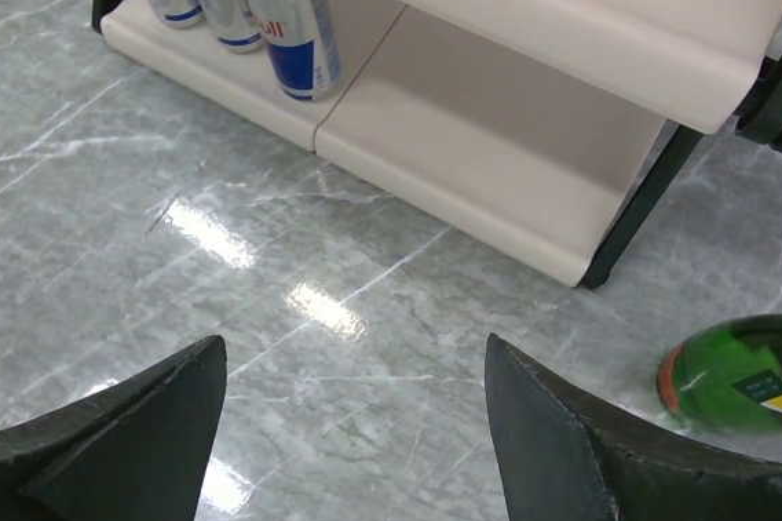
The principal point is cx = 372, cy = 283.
in camera coordinates (x right, y down, z forward), what is the position of the green bottle? use inches.
Answer: (7.7, 2.0, 11.4)
